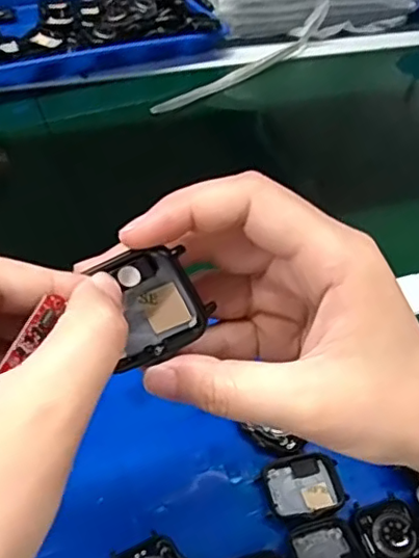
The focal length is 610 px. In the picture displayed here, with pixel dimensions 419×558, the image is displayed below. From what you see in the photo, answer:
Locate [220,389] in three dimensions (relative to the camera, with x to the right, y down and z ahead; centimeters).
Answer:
(0.4, 3.6, 19.5)

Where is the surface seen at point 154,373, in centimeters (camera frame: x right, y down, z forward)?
(-1.9, 3.2, 20.5)

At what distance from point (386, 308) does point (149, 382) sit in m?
0.083

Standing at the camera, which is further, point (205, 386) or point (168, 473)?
point (168, 473)

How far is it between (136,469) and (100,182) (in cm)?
91.8

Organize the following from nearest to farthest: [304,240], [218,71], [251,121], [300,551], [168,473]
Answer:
[304,240] → [300,551] → [168,473] → [218,71] → [251,121]

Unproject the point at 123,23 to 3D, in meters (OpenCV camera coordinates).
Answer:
(-0.100, -0.297, 0.747)

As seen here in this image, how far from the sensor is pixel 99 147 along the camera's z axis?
117.4 cm

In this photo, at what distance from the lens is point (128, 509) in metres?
0.347

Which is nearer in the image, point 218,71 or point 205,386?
point 205,386

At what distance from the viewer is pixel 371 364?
192 millimetres

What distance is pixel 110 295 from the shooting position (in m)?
0.185

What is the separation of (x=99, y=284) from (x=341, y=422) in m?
0.087

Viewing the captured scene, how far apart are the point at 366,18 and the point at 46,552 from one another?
2.600 feet

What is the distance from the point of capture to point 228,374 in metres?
0.197

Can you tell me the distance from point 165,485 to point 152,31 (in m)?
0.569

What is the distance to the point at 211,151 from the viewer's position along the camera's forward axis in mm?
1230

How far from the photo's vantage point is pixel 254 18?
0.819m

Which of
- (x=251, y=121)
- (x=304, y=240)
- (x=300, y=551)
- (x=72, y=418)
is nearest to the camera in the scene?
(x=72, y=418)

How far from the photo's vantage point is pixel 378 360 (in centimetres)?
19.3

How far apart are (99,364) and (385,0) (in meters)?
0.860

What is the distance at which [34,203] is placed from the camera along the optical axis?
1.263 meters

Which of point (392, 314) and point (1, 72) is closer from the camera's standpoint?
point (392, 314)
